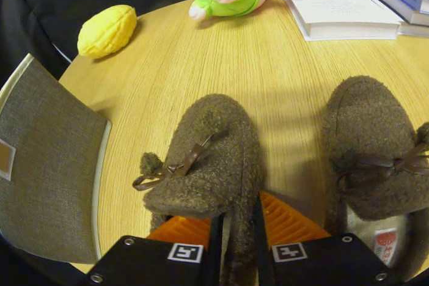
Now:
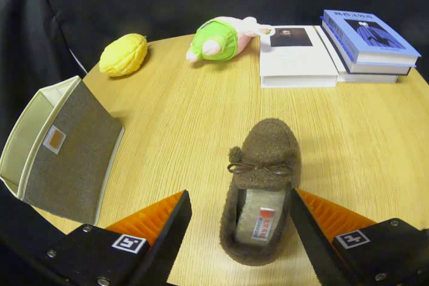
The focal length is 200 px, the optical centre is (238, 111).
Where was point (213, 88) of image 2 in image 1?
[235, 48]
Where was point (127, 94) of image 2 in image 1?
[113, 76]
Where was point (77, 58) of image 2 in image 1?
[61, 52]
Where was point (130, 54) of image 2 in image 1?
[114, 25]
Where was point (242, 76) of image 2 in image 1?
[274, 30]
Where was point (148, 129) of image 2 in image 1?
[144, 118]
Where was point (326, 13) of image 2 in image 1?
out of view
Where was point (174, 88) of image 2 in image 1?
[177, 57]
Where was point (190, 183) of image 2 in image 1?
hidden
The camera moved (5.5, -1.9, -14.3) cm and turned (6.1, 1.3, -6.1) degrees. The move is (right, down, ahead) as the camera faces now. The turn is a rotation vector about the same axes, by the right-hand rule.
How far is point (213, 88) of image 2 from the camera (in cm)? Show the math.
Same point in image 1: (235, 48)
Lens distortion: too large to triangulate
Depth by eye ≈ 44.5 cm
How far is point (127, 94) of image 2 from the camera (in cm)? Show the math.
Same point in image 1: (113, 76)
Lens distortion: too large to triangulate
Depth by eye ≈ 49.6 cm
